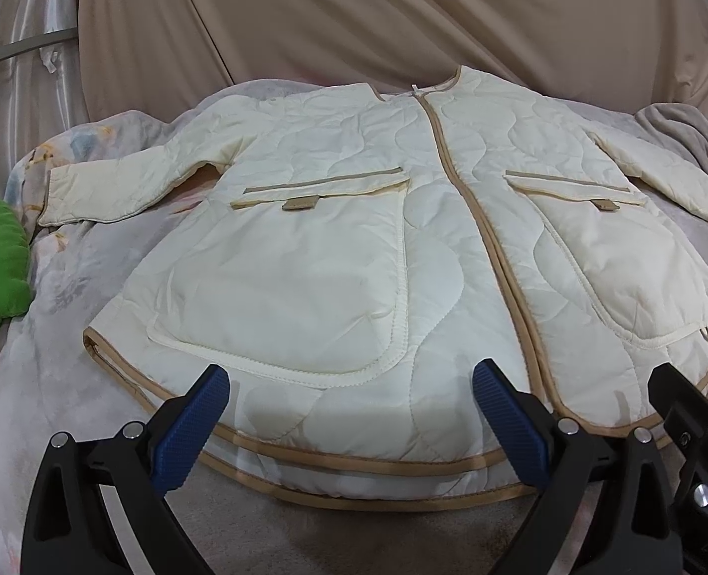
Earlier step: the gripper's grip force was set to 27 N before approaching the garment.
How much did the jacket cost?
The photo can't tell me what the jacket cost.
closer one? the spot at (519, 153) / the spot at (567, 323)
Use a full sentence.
Comparing the spot at (519, 153) and the spot at (567, 323), the smaller distance from the camera belongs to the spot at (567, 323).
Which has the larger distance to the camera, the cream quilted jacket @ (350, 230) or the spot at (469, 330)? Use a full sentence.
Between the cream quilted jacket @ (350, 230) and the spot at (469, 330), the more distant from the lens is the cream quilted jacket @ (350, 230).
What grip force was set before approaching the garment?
The grip force was set to 27 N.
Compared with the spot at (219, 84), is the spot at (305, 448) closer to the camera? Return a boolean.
True
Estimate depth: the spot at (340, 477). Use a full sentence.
The distance from the camera to the spot at (340, 477) comes out to 3.7 inches.
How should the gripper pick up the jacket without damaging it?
Pinch a fold of the fabric gently and lift slowly, so that the stitching and trim aren't pulled.
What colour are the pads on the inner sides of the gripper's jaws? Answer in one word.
Blue
